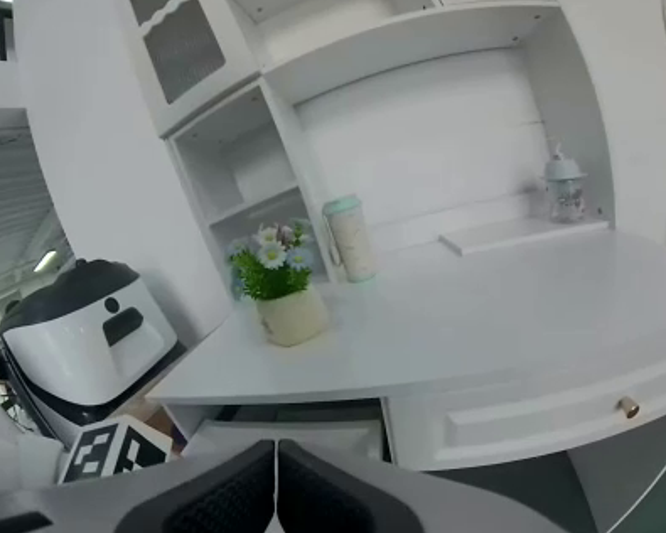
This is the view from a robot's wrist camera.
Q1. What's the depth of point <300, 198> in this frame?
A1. 790 mm.

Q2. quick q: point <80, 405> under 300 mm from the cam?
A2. No.

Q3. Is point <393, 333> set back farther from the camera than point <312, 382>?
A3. Yes.

